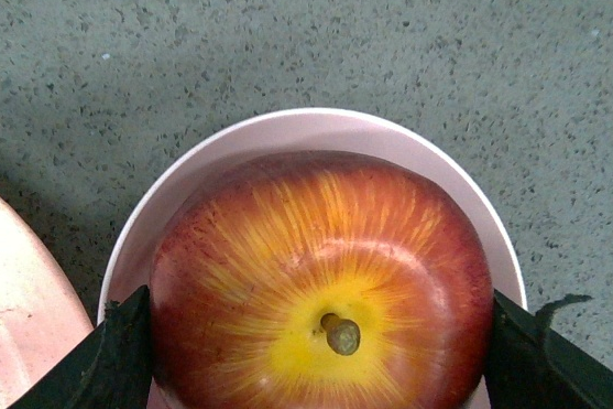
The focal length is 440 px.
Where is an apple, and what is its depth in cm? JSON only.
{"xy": [323, 290], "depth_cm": 8.1}
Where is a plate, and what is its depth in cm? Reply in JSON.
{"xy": [2, 314], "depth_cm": 13.1}
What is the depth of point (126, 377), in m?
0.08
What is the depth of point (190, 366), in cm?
8.2
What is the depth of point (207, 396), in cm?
8.1
